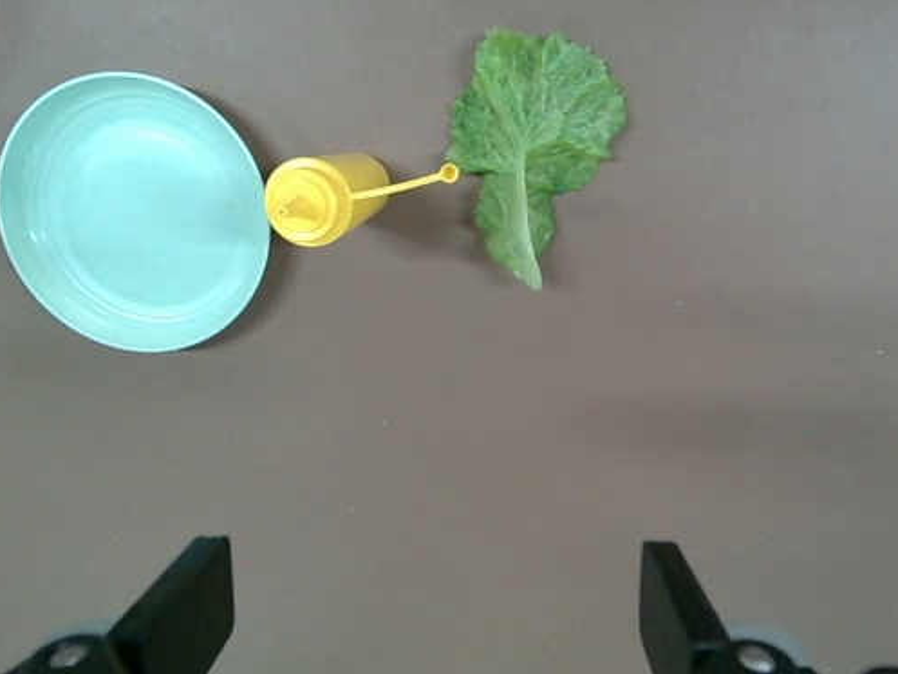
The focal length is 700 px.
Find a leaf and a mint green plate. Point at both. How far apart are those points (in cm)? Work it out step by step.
Leaf: pixel (539, 118), depth ~ 47.4 cm
Mint green plate: pixel (129, 190), depth ~ 50.8 cm
Difference across the image ~ 30.0 cm
Depth difference = 50.8 - 47.4 = 3.4 cm
Total distance = sqrt(difference across the image**2 + depth difference**2) = sqrt(30.0**2 + 3.4**2) = 30.2 cm
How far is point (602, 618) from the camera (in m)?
0.584
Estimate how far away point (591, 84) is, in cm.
47.6
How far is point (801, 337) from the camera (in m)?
0.521
